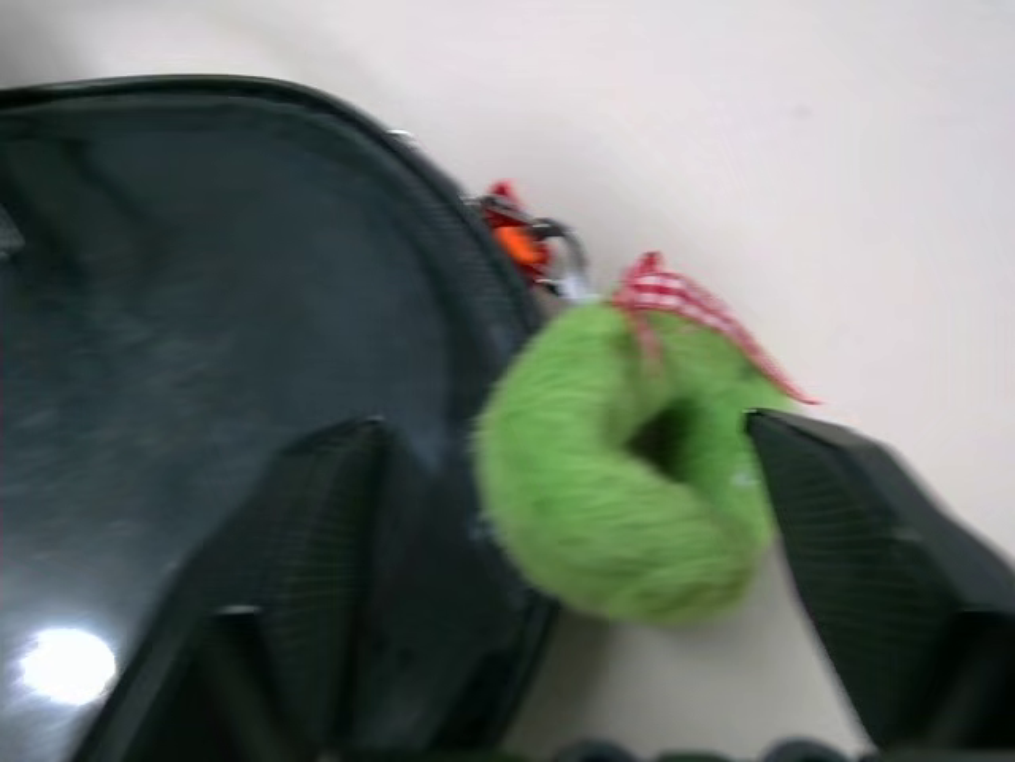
Query: What width must the gripper clear to close on the fuzzy green pull tag in metres?
Result: 0.048 m
Query: From this vantage point, how far off is the fuzzy green pull tag in metres?
Result: 0.090 m
